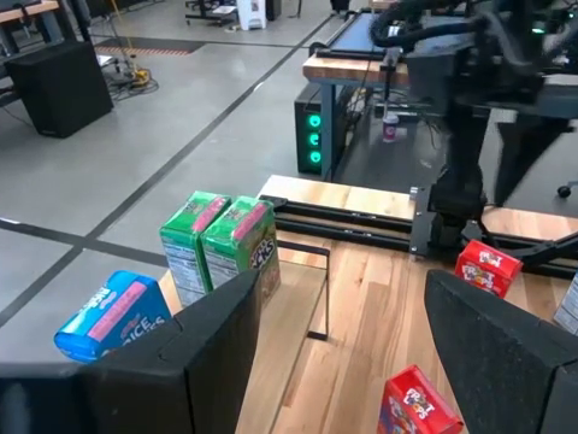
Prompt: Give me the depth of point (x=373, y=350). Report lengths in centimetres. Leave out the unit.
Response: 56.1

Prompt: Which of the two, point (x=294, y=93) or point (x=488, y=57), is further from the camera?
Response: point (x=294, y=93)

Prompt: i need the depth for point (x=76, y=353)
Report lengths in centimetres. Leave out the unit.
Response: 28.7

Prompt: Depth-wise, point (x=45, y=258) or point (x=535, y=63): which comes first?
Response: point (x=535, y=63)

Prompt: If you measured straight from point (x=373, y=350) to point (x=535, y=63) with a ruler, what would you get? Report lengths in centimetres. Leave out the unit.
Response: 42.2

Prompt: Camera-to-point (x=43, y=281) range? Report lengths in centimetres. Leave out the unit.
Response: 194.0

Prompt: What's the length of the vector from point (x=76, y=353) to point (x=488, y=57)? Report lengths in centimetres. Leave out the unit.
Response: 38.0

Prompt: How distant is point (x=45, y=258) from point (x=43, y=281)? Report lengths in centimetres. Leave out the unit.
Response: 18.1

